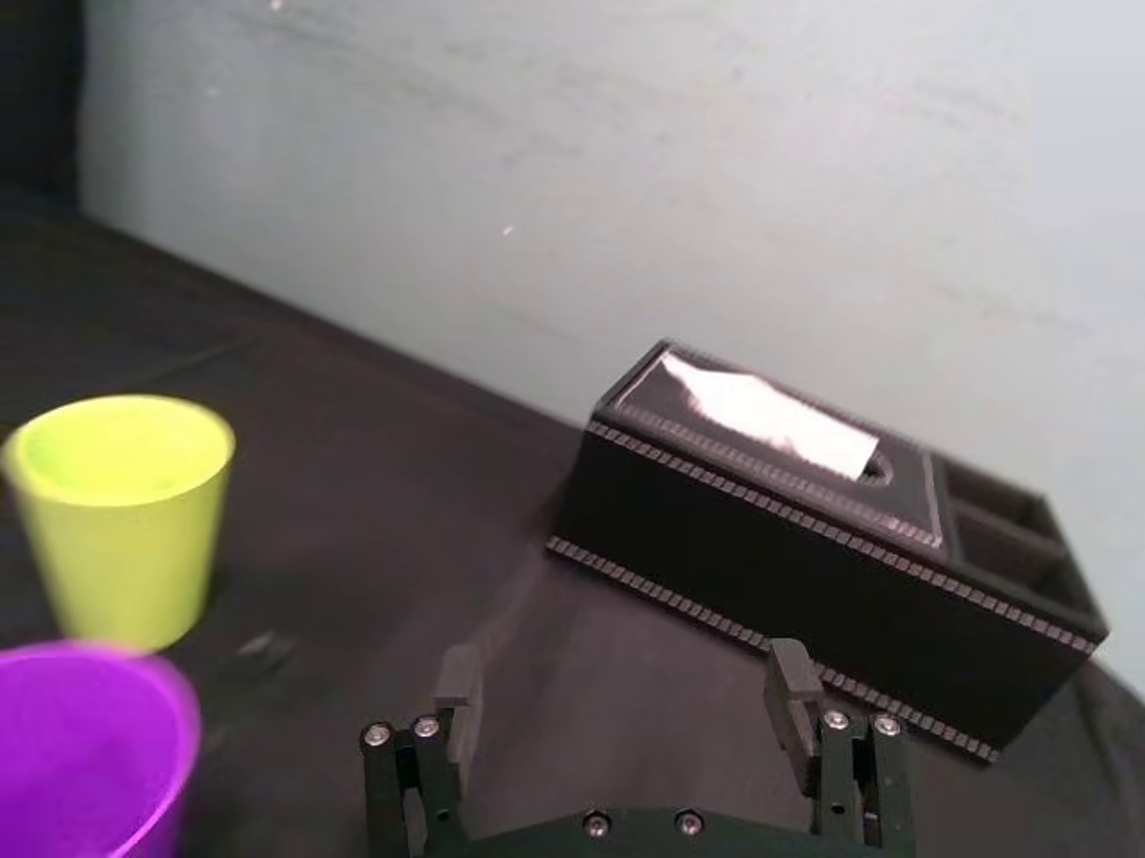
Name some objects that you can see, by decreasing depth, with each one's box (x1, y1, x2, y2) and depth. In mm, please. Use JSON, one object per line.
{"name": "white tissue", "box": [662, 354, 878, 481], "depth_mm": 372}
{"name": "black tissue box", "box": [549, 341, 1107, 761], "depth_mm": 306}
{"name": "yellow-green cup", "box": [2, 395, 234, 651], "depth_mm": 218}
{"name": "purple cup", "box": [0, 644, 200, 858], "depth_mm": 184}

